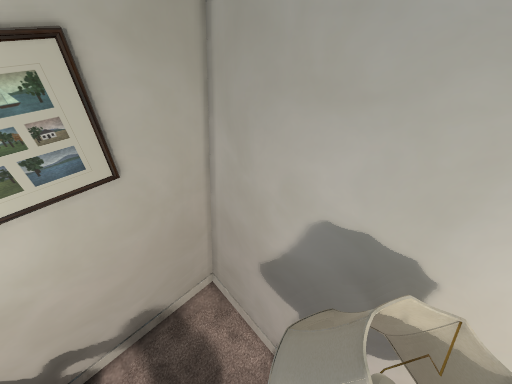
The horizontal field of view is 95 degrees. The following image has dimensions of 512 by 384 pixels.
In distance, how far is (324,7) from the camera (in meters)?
0.470

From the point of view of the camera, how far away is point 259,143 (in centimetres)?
79.4

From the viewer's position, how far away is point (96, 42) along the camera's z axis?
1.864 feet

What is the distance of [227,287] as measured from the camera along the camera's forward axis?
5.927ft

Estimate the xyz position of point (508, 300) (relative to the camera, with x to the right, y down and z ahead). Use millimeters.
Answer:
(499, 214, 464)

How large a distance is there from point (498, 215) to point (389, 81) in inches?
12.14

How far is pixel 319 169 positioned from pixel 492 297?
17.78 inches

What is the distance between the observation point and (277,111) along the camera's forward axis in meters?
0.676

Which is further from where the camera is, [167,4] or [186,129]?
[186,129]

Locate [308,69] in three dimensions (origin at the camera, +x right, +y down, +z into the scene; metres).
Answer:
(0.123, -0.287, 0.552)

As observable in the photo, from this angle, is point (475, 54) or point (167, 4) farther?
point (167, 4)

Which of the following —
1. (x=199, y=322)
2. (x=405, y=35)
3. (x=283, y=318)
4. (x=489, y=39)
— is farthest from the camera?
(x=199, y=322)

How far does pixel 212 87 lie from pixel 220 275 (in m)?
1.398

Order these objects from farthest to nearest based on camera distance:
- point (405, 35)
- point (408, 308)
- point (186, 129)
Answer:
1. point (186, 129)
2. point (408, 308)
3. point (405, 35)

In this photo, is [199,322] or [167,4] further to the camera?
[199,322]

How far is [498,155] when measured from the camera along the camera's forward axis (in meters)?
0.382

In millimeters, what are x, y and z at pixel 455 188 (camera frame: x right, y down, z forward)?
(378, -7, 445)

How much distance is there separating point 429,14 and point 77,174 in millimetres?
900

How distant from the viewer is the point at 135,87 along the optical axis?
0.689m

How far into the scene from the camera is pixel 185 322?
1759 millimetres

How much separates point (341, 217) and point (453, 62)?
419 mm

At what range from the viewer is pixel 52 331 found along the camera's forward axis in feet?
3.369

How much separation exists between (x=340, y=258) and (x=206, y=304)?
145.8 centimetres
